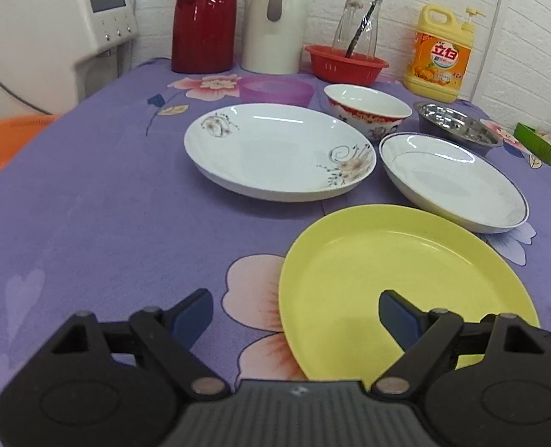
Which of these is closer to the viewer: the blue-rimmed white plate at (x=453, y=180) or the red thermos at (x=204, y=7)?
The blue-rimmed white plate
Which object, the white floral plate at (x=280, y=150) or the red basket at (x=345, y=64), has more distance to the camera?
The red basket
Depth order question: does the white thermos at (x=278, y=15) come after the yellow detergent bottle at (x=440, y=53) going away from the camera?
Nope
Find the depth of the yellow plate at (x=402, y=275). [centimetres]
Around 20.6cm
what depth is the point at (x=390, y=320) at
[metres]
Around 0.127m
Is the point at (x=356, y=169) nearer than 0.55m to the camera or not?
Yep
